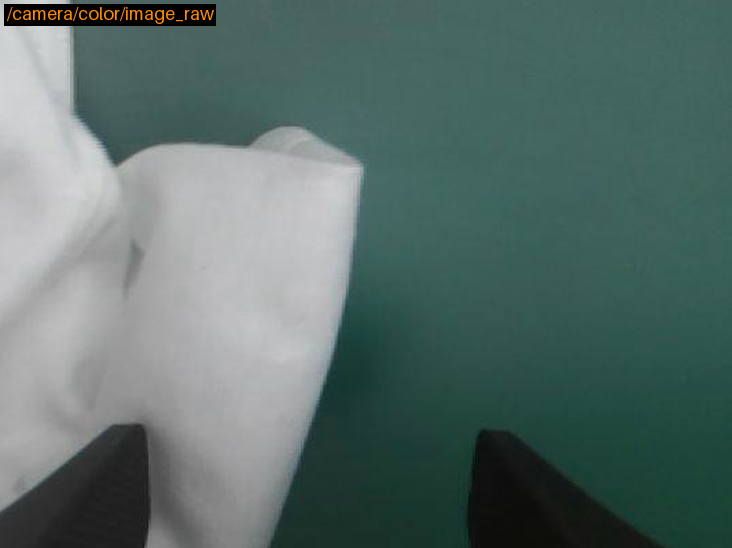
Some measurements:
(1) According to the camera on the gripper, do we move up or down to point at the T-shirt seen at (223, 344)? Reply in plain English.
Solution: For pointing at the T-shirt seen at (223, 344), the required shift in the wrist image is up.
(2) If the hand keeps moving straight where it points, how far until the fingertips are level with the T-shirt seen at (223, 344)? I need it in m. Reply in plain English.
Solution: The along-axis distance from the fingertips to the T-shirt seen at (223, 344) works out to 0.014 m.
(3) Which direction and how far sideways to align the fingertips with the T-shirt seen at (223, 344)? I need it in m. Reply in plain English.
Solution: The lateral move that lines the hand up with the T-shirt seen at (223, 344) is 0.017 m to the left.
